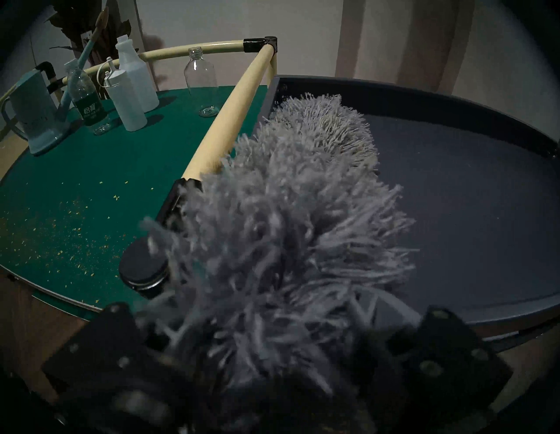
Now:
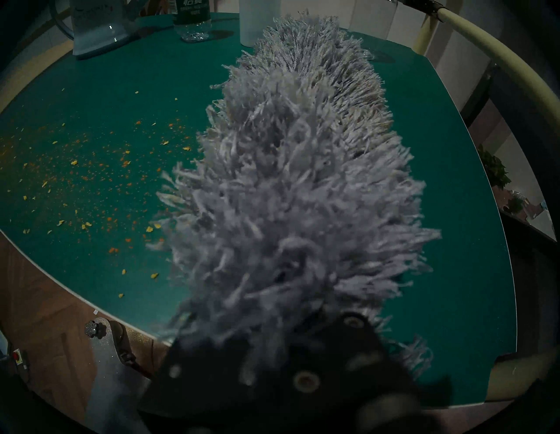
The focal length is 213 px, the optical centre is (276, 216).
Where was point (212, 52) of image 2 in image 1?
[106, 143]
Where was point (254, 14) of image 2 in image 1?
[125, 111]
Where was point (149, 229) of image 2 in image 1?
[58, 254]
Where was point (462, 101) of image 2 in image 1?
hidden
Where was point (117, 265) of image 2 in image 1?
[48, 270]
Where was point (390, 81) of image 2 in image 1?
hidden
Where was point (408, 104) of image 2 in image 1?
hidden
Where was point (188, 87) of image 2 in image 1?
[86, 175]
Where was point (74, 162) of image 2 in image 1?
[34, 229]
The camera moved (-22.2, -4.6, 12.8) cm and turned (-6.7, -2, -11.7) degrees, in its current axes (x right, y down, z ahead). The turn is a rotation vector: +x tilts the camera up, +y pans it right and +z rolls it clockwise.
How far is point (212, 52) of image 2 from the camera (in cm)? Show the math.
Same point in image 1: (106, 143)
Lens distortion: too large to triangulate
Depth by eye: about 27.1 cm
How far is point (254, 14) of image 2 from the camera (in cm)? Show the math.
Same point in image 1: (125, 111)
Lens distortion: too large to triangulate
Depth by eye: about 25.1 cm
